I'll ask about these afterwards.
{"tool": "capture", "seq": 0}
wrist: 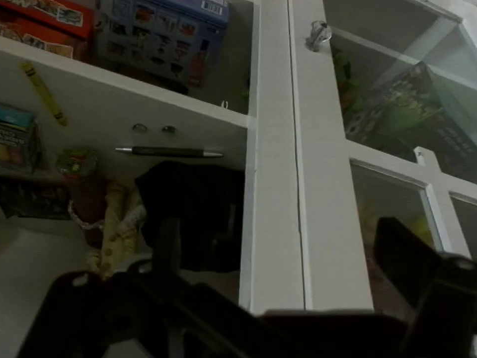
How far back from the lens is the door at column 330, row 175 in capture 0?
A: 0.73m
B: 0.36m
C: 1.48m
B
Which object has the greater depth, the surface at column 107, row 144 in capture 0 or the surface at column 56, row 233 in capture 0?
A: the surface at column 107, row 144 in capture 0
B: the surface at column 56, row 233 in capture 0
B
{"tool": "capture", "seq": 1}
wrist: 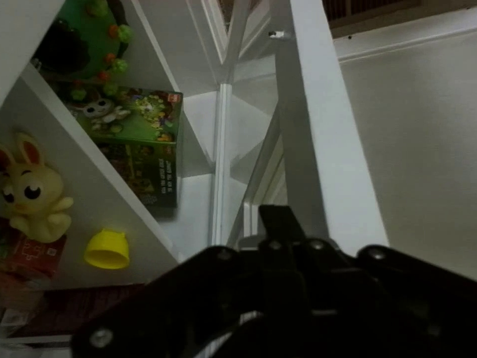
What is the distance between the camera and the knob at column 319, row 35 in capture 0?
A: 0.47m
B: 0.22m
A
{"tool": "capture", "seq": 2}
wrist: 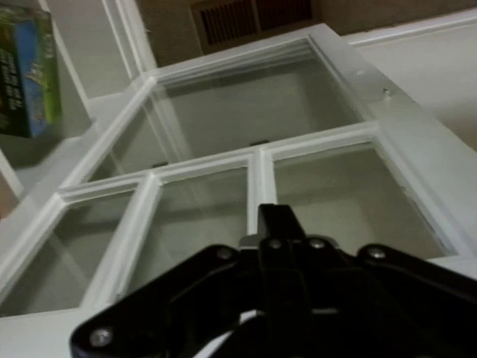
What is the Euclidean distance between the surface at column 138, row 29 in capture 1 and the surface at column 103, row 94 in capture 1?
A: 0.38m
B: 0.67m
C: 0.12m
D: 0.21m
C
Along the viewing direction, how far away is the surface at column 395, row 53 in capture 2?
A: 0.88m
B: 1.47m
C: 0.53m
A
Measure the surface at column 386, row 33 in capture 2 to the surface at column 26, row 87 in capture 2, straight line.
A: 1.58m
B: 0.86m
B
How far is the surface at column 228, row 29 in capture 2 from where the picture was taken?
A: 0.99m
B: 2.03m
A
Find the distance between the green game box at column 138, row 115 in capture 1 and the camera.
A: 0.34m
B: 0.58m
B
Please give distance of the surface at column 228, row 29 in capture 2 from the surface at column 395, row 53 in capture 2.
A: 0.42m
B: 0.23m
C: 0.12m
A
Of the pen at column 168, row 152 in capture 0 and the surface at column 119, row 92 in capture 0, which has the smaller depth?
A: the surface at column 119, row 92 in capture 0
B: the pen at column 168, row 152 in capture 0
A
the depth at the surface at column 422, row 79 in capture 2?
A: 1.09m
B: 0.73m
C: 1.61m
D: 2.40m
B
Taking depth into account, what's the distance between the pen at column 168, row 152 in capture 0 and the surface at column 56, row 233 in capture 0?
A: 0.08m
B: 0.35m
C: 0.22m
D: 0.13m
B
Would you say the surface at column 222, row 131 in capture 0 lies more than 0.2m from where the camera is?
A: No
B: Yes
B
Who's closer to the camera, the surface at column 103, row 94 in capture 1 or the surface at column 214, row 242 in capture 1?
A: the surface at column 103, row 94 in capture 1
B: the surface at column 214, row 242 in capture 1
A
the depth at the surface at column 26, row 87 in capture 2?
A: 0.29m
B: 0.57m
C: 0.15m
B
